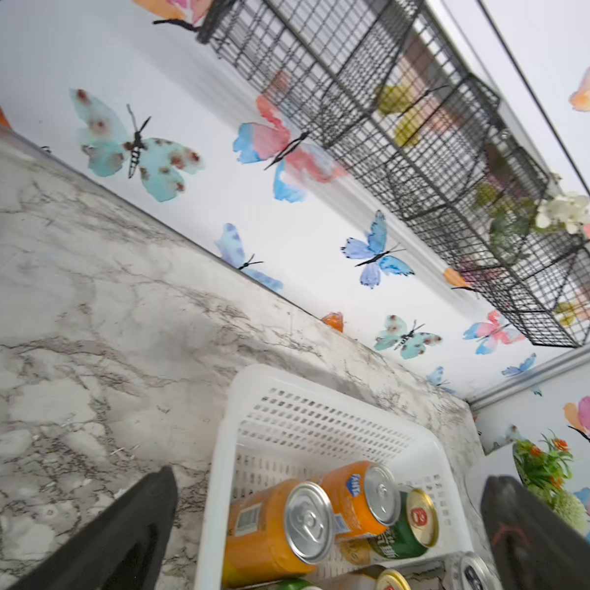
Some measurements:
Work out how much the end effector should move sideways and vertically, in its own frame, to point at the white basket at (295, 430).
Move 1.5 inches left and 8.2 inches down.
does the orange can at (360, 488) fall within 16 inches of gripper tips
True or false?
True
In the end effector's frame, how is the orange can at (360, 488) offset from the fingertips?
It's 1.3 inches right, 8.2 inches down and 5.8 inches forward in the gripper's frame.
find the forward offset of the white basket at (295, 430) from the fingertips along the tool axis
The white basket at (295, 430) is 8.5 inches ahead.
